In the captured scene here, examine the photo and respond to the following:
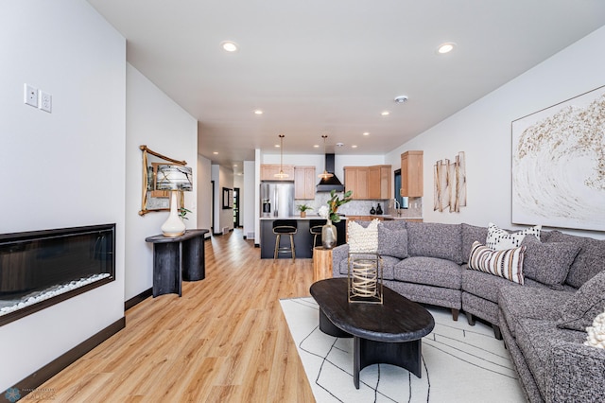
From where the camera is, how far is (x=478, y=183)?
3.70m

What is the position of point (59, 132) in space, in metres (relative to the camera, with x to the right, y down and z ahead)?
(-1.71, -0.48, 1.83)

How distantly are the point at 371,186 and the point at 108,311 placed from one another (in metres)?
6.50

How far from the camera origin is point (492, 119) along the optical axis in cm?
346

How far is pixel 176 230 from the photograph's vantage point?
333 cm

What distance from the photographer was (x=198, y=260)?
4105 mm

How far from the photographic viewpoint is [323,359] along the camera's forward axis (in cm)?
199

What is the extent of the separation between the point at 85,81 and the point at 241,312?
8.40 ft

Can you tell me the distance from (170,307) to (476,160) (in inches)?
177

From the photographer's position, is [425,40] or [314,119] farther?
[314,119]

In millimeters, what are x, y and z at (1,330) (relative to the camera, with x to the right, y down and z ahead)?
(-1679, 720, 1449)

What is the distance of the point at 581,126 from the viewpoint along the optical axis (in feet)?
7.73

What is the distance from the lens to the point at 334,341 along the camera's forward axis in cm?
229

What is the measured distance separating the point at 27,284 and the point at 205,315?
1.55 meters

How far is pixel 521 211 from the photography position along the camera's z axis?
2.96m

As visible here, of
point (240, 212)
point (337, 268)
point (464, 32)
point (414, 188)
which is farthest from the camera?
point (240, 212)

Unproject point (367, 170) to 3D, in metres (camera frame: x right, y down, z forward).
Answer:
(1.88, -0.89, 7.55)

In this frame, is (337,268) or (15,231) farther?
(337,268)

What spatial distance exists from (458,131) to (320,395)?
4263mm

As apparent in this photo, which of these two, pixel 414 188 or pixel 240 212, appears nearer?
pixel 414 188

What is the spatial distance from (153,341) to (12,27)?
2399 millimetres

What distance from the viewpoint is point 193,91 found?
3.47m

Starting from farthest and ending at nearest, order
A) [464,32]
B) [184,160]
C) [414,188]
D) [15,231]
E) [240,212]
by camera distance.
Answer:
[240,212]
[414,188]
[184,160]
[464,32]
[15,231]
